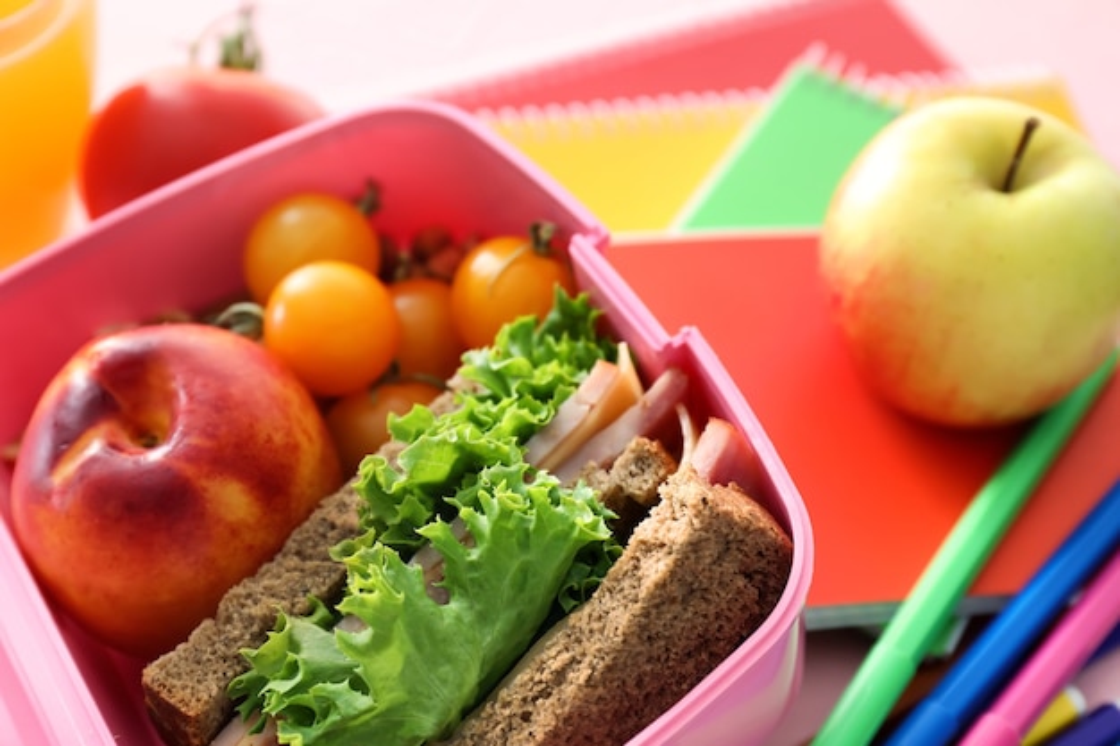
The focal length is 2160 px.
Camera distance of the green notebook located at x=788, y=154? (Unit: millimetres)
Close to 610mm.

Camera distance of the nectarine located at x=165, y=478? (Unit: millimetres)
Close to 455mm.

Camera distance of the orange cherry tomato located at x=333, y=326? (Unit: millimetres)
Close to 492mm.

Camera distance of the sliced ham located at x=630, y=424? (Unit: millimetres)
Close to 469mm.

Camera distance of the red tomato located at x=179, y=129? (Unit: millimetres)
Close to 542mm.

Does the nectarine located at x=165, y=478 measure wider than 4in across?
no

